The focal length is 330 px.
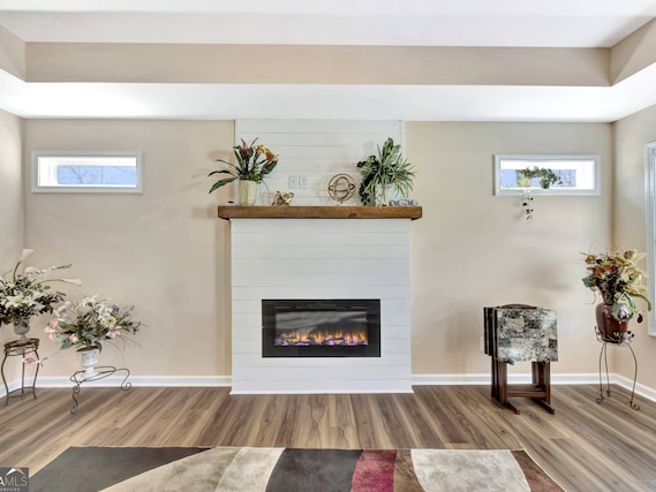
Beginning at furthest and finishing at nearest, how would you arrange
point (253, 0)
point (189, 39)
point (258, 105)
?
point (258, 105)
point (189, 39)
point (253, 0)

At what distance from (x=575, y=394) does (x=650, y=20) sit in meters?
3.01

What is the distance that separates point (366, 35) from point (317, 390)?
9.74ft

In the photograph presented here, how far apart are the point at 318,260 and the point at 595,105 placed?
2809 millimetres

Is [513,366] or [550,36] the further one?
[513,366]

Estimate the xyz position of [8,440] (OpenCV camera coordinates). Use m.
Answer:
(-2.23, 1.36, 2.29)

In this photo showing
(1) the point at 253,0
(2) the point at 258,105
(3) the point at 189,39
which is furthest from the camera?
(2) the point at 258,105

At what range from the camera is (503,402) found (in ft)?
9.17

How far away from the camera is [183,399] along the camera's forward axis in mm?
2947

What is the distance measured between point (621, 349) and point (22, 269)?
5.85 meters

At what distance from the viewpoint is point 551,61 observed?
2.58m

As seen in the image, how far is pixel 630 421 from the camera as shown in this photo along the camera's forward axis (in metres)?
2.60

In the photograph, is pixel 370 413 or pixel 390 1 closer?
pixel 390 1

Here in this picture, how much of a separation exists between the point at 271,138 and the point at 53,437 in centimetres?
294

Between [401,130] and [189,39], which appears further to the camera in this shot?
[401,130]

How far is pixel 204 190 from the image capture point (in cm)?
328

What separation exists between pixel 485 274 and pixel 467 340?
681 millimetres

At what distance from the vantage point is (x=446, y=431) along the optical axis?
2428mm

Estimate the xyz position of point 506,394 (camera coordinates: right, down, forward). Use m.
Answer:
(1.49, 1.24, 2.80)

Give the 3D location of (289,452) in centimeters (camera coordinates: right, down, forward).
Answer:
(-25, 134, 215)

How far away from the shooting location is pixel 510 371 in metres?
3.34

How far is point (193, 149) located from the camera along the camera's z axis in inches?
129

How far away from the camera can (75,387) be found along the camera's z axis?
2.82m
